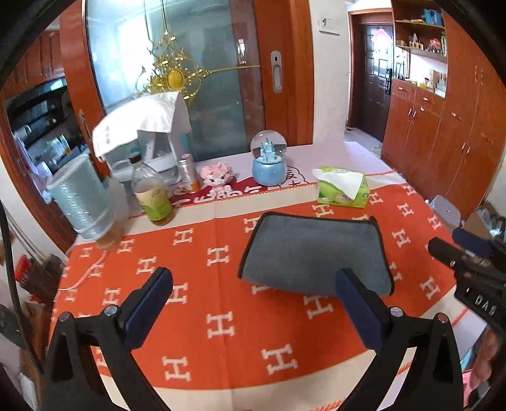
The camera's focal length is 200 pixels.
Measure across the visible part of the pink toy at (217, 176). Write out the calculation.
Real span ≈ 9.1 cm
Endpoints: (214, 165), (223, 196)
Span in pixels = √((223 − 214)² + (196 − 165)²) = 32 px
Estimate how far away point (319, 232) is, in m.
0.404
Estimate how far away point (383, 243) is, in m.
0.369
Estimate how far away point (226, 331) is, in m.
0.283
